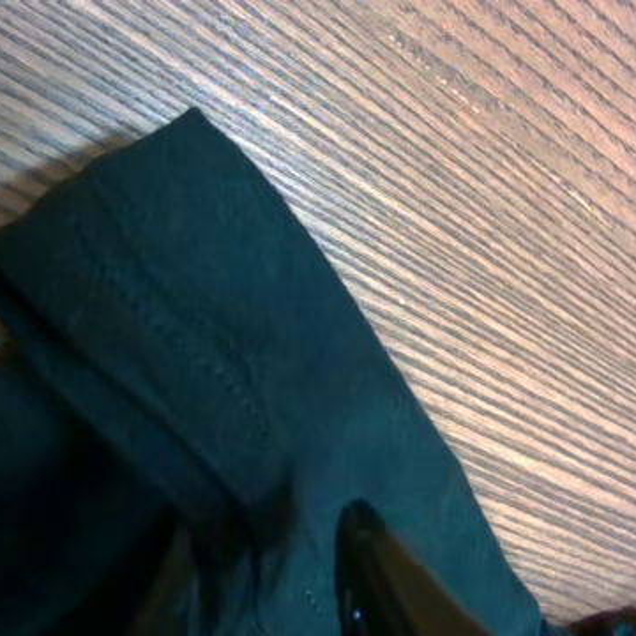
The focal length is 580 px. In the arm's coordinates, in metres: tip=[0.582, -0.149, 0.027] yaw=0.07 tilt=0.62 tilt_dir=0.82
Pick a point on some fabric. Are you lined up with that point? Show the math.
Fabric: pixel (198, 407)
Where the gripper would land if lowered straight down: (209, 475)
Gap right in the picture: about -0.003 m
Gap up in the picture: about 0.015 m
Picture right, in the arm's axes = (cos(yaw), sin(yaw)) = (cos(0.07), sin(0.07)) = (0.998, 0.070)
Picture up, in the arm's axes = (-sin(yaw), cos(yaw)) = (-0.070, 0.998)
Move = gap right * picture right + gap up * picture up = -0.003 * (0.998, 0.070) + 0.015 * (-0.070, 0.998) = (-0.004, 0.015) m
Goal = tip + move = (0.582, -0.149) + (-0.004, 0.015) = (0.578, -0.134) m
Distance to move = sqrt((-0.004)^2 + 0.015^2) = 0.016 m
Lined up (within 0.02 m)? 0.016 < 0.02, so yes
